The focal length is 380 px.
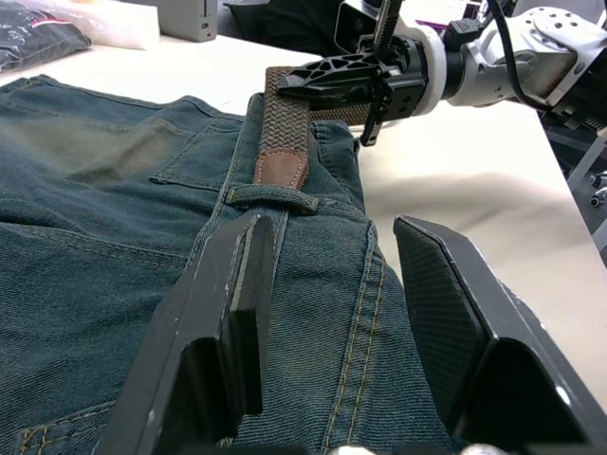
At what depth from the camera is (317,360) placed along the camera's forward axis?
6.28 inches

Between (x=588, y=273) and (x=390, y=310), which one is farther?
(x=588, y=273)

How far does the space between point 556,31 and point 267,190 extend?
0.787ft

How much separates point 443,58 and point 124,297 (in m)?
0.25

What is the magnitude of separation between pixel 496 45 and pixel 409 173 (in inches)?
4.76

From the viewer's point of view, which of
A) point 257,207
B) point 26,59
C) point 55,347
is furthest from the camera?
point 26,59

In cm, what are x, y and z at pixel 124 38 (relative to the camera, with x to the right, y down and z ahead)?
(-27.7, -29.4, 58.9)

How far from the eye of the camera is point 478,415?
0.208 feet

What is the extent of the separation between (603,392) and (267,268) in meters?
0.20

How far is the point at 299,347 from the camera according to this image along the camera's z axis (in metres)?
0.16

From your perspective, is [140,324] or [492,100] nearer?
[140,324]

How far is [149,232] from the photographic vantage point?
226mm

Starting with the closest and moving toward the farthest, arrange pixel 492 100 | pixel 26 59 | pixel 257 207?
pixel 257 207, pixel 492 100, pixel 26 59

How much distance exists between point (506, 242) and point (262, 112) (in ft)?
0.69

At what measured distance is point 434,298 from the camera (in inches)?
2.88

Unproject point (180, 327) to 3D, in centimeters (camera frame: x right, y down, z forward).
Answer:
(-1.9, 1.6, 5.9)

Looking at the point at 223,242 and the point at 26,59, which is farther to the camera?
the point at 26,59

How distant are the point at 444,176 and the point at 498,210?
0.06 m

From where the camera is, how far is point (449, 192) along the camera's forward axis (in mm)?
326

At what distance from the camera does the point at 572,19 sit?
0.27 meters

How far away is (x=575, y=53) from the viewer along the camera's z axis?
0.26m

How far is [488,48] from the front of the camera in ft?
0.89

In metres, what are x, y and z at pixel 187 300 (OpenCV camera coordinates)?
(-0.019, 0.013, 0.063)
